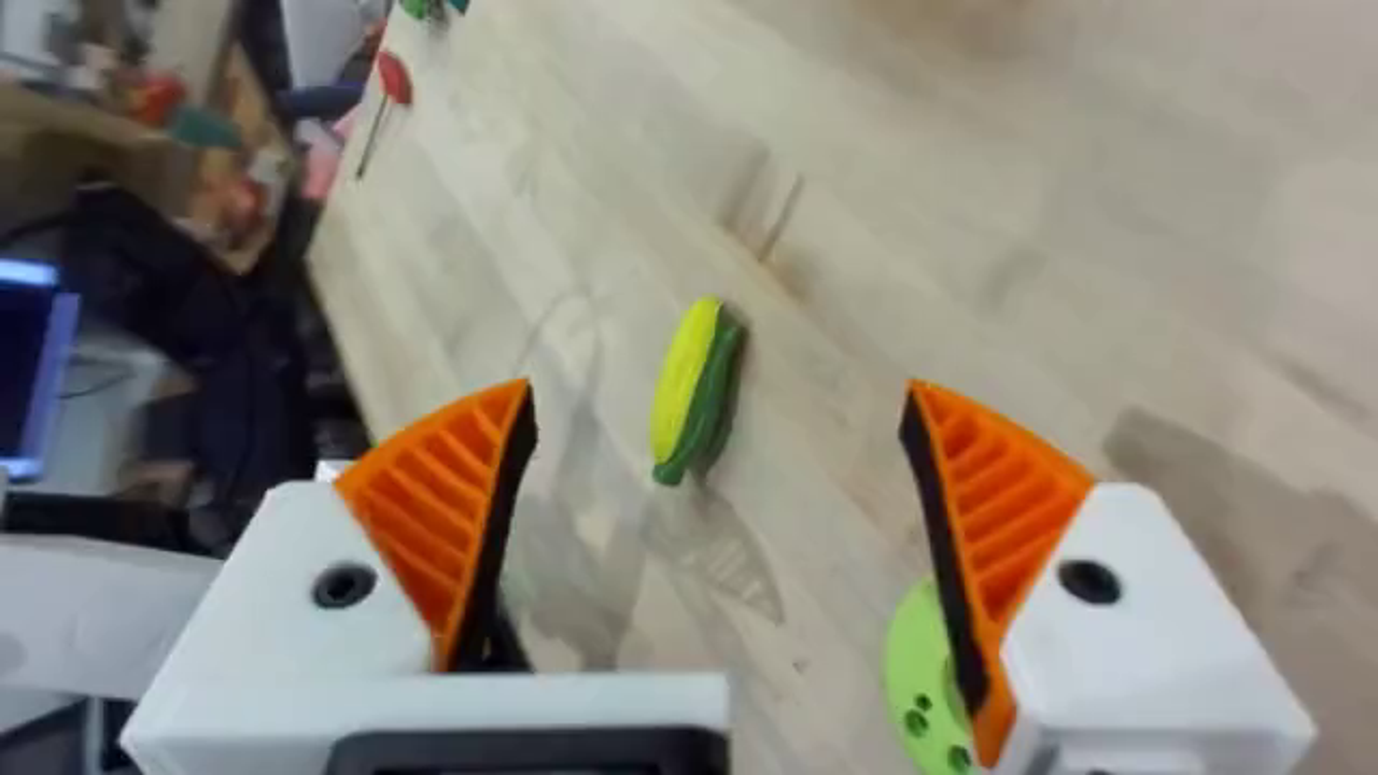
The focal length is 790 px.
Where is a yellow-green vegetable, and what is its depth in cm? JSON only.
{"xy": [694, 388], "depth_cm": 37.2}
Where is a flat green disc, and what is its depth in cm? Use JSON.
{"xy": [926, 689], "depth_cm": 28.2}
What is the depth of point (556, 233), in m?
0.513
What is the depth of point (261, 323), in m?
0.947
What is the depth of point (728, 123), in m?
0.403
